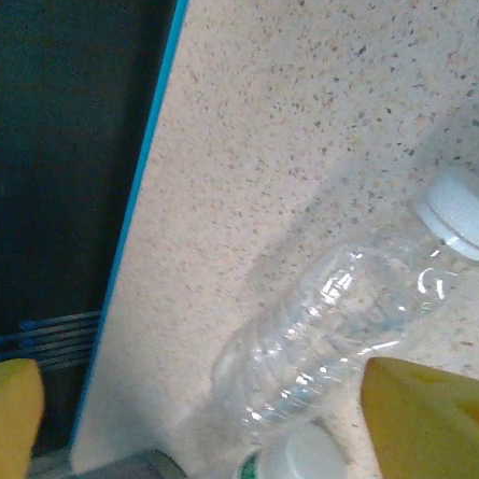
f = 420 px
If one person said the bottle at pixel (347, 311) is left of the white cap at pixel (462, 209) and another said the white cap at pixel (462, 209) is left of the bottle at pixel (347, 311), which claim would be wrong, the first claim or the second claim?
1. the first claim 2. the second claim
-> 2
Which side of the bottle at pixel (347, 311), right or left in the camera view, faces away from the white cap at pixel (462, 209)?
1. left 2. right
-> 1
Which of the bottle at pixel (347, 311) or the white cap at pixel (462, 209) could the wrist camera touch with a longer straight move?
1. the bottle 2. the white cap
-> 1
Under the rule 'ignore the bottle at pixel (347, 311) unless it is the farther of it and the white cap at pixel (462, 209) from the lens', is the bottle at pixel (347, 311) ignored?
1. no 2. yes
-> 1
